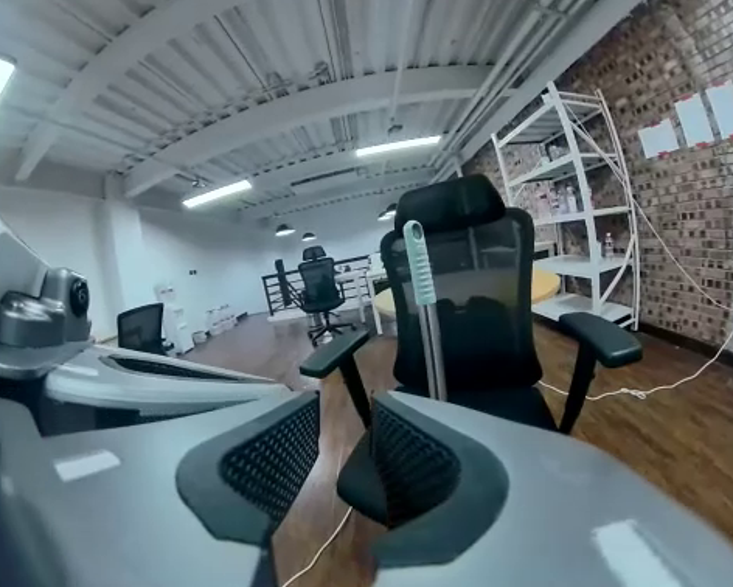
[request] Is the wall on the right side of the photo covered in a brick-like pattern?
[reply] Yes, it is
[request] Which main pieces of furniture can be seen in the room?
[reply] Office chairs, a shelving unit and tables
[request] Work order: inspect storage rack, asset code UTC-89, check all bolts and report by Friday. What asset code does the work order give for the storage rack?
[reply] The work order gives the asset code UTC-89.
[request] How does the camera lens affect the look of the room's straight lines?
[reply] They look curved, as with a wide-angle lens
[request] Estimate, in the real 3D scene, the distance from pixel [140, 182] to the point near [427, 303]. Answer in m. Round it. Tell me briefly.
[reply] Estimated: 4.1 m.
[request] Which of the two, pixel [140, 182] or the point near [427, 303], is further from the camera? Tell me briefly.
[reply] Pixel [140, 182].
